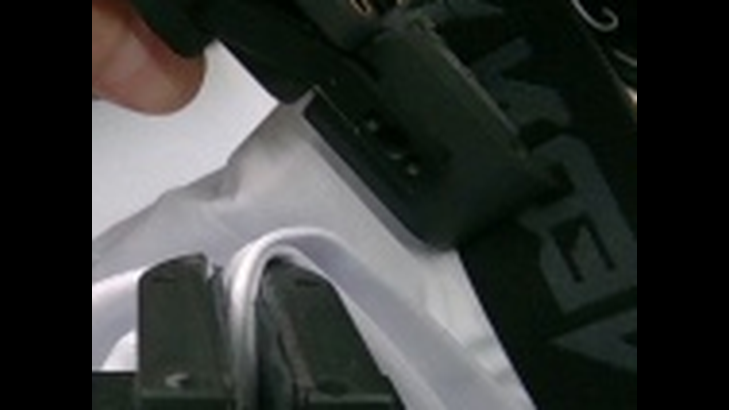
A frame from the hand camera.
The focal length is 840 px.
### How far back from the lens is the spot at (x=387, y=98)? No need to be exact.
14 cm

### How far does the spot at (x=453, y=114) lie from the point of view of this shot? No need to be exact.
14 cm

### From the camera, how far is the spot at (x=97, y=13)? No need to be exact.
13 cm

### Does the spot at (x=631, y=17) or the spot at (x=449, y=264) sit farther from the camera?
The spot at (x=631, y=17)

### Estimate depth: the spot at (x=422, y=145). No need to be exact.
15 cm

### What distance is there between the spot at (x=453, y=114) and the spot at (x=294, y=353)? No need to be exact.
7 cm

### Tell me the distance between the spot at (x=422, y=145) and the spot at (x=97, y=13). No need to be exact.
6 cm

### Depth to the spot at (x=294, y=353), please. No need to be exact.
8 cm

